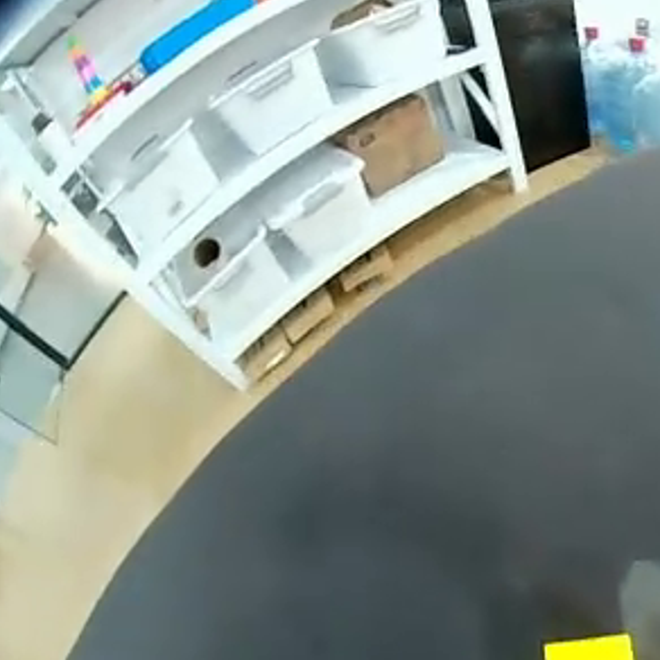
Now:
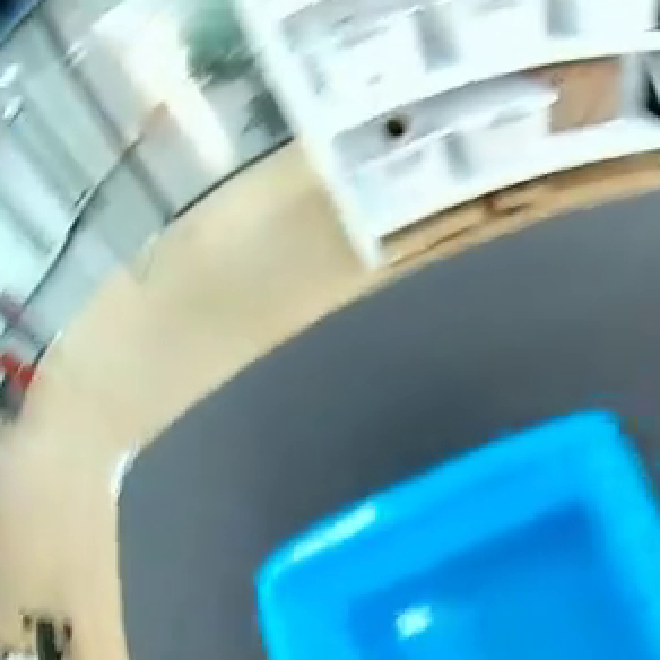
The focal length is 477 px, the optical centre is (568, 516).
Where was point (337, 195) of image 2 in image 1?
[181, 332]
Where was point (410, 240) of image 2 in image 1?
[268, 352]
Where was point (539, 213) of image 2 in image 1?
[386, 286]
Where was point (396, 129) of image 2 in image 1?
[212, 251]
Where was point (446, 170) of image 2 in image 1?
[278, 271]
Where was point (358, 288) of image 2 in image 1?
[231, 418]
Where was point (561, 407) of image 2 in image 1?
out of view
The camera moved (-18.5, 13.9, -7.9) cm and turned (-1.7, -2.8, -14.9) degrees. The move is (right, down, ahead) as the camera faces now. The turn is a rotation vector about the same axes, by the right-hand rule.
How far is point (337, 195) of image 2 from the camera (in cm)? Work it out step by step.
Same point in image 1: (181, 332)
Lens distortion: too large to triangulate
Depth by eye ≈ 100.2 cm
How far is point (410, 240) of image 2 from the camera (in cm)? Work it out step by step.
Same point in image 1: (268, 352)
Lens distortion: too large to triangulate
Depth by eye ≈ 125.0 cm
